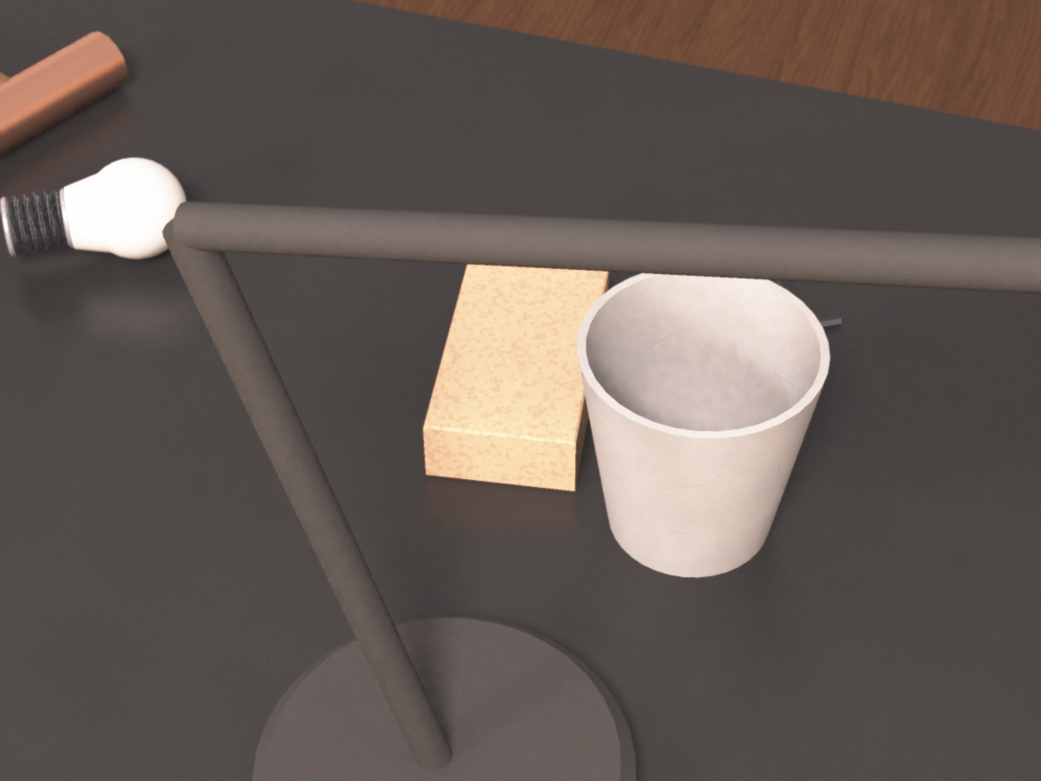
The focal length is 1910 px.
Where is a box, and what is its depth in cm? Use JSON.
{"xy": [513, 378], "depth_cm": 71.5}
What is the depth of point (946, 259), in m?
0.410
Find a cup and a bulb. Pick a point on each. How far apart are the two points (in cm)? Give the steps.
Cup: pixel (697, 383), depth ≈ 69.9 cm
Bulb: pixel (99, 213), depth ≈ 77.9 cm
Difference in the image plane ≈ 24.7 cm
Depth difference = 77.9 - 69.9 = 8.0 cm
Total distance = sqrt(difference in the image plane^2 + depth difference^2) = sqrt(24.7^2 + 8.0^2) = 26.0 cm
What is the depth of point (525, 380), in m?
0.715
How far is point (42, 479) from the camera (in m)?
0.717
